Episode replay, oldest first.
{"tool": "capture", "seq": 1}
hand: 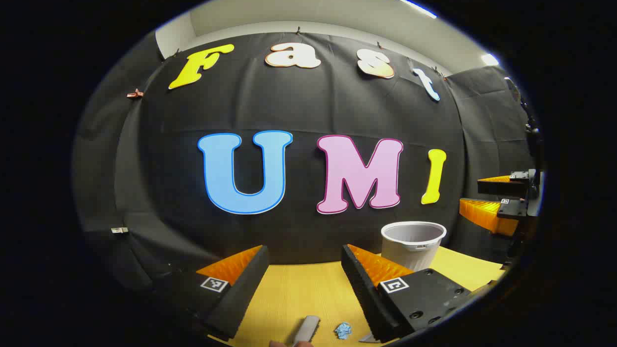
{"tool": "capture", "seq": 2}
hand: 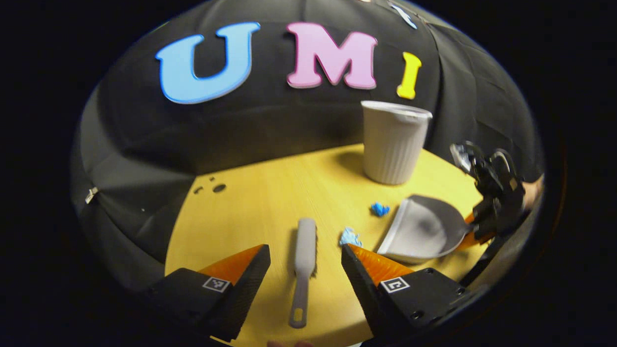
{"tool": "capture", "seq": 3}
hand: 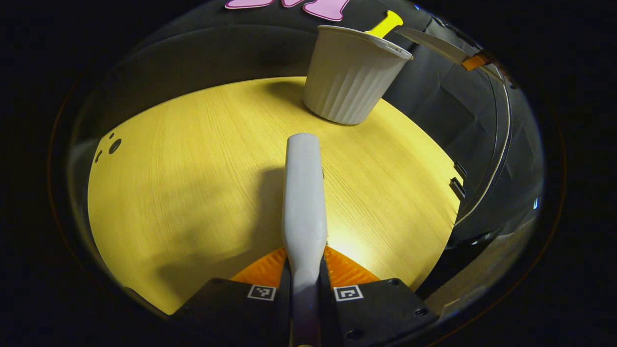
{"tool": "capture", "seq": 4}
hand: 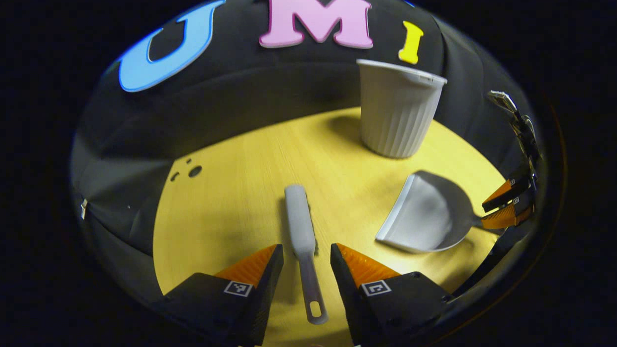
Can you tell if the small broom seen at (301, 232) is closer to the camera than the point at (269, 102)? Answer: yes
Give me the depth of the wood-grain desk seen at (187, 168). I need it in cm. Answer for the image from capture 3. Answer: 17.3 centimetres
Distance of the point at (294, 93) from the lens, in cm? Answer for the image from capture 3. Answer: 32.4 centimetres
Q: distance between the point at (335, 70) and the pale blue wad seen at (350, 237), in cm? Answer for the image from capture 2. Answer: 56.0 centimetres
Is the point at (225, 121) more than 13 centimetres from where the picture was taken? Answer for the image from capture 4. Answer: yes
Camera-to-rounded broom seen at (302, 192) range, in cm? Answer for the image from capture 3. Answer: 10.9 centimetres
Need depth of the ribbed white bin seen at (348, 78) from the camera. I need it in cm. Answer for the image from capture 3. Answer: 19.6 centimetres
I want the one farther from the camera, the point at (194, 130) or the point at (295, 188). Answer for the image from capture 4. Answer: the point at (194, 130)
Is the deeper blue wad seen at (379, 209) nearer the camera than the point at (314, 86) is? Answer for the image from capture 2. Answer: yes
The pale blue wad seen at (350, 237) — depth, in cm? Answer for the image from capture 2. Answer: 29.5 centimetres
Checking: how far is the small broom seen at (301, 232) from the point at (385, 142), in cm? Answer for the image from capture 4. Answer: 23.3 centimetres
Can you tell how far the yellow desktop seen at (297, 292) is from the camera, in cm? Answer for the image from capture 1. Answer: 41.2 centimetres
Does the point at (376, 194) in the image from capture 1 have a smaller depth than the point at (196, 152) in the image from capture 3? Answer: no
